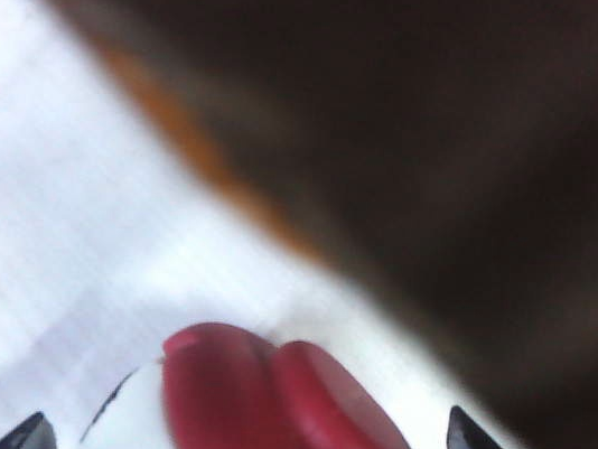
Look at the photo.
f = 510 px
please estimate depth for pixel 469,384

0.143 m.

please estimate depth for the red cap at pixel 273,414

0.091 m.

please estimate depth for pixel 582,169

0.156 m.

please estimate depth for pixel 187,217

0.139 m.

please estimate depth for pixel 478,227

0.149 m.

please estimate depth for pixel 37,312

0.130 m.

